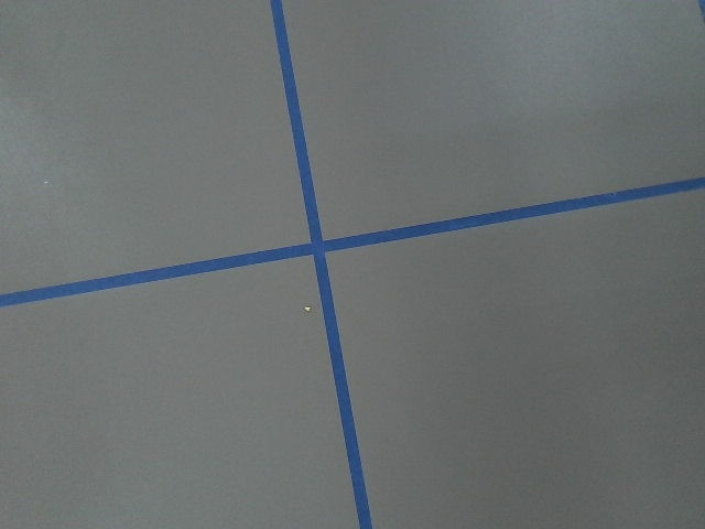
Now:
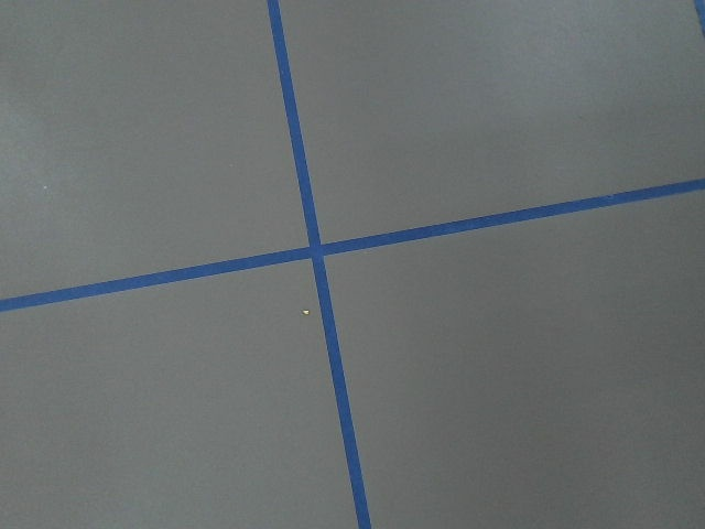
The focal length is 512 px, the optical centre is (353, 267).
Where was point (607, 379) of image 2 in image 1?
[608, 377]
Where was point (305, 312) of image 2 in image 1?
[307, 309]
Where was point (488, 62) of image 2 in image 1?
[491, 59]
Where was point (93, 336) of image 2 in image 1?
[93, 332]
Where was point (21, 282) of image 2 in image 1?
[21, 277]
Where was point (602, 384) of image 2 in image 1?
[603, 382]
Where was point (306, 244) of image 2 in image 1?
[308, 240]
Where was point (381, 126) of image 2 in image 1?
[384, 122]
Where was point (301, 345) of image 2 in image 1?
[302, 342]
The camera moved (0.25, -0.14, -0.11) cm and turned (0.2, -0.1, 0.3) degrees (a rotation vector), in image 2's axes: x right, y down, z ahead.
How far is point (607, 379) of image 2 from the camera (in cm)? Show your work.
In image 1: (608, 377)
Lens distortion: small
With the camera's turn undone = (608, 377) rotated by (-0.2, 0.1, -0.3) degrees = (610, 378)
Shift in x = 610 - 607 = 3 px, too small to triangulate
Depth ≈ 43.7 cm
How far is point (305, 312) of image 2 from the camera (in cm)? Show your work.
In image 1: (307, 309)
Lens distortion: small
With the camera's turn undone = (307, 309) rotated by (-0.2, 0.1, -0.3) degrees = (308, 311)
Shift in x = 308 - 305 = 3 px, too small to triangulate
Depth ≈ 43.5 cm
